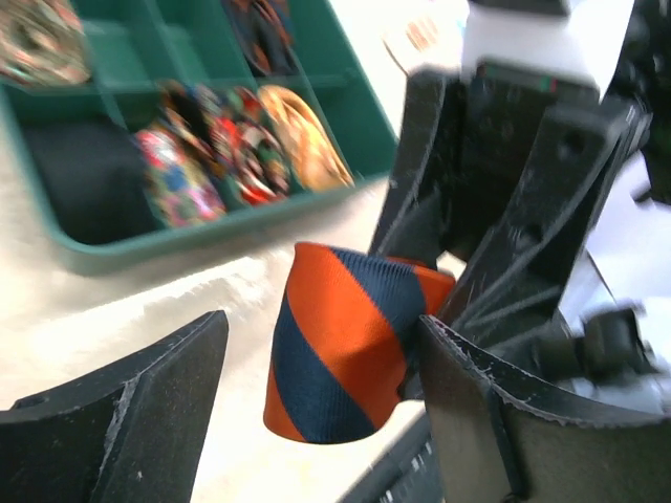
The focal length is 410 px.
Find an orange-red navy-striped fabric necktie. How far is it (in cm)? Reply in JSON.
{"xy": [352, 304], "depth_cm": 12.4}
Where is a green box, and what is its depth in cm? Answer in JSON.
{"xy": [145, 42], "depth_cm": 34.1}
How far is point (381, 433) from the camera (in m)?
0.39
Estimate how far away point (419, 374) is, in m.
0.15
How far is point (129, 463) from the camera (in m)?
0.08
